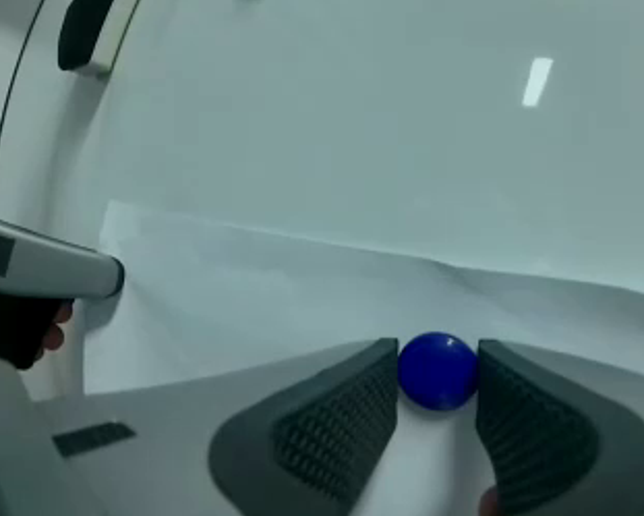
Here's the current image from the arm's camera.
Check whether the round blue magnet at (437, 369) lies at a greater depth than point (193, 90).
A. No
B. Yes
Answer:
A. No
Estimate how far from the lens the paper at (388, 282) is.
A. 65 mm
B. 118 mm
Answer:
B. 118 mm
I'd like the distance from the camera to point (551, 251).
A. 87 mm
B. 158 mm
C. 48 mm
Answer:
A. 87 mm
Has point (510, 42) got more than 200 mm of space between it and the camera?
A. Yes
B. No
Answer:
B. No
